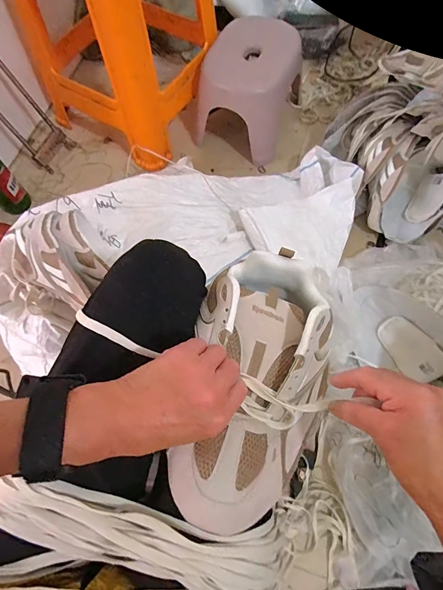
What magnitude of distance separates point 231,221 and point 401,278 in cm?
37.9

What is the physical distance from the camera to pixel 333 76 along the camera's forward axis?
1006 millimetres

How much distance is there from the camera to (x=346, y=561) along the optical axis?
570mm

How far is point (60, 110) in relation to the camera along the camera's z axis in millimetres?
956

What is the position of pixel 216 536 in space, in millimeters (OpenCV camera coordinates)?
(-4, 201, 285)

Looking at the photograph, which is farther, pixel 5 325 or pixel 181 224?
pixel 181 224

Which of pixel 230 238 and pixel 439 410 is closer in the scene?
pixel 439 410

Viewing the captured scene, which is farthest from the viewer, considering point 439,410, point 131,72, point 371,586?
point 131,72

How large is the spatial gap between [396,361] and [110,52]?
0.832 meters

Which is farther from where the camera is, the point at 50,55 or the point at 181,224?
the point at 50,55

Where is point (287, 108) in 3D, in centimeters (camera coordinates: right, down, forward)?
(18.4, -51.8, 94.7)

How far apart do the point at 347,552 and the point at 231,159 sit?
2.840 ft

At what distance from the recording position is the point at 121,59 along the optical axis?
694 millimetres

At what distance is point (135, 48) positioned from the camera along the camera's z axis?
69.2cm

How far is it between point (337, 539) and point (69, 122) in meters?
1.146

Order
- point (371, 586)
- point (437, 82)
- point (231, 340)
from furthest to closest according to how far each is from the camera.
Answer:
point (437, 82) → point (371, 586) → point (231, 340)

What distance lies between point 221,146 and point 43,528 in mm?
851

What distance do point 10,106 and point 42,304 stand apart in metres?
0.612

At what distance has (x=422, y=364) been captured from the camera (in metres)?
0.646

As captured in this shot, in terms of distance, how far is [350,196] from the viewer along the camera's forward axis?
2.468 ft

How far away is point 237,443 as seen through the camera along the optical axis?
0.970 ft

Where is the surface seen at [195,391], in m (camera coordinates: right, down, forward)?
(-0.018, 0.068, 0.239)

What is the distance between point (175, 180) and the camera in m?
0.759
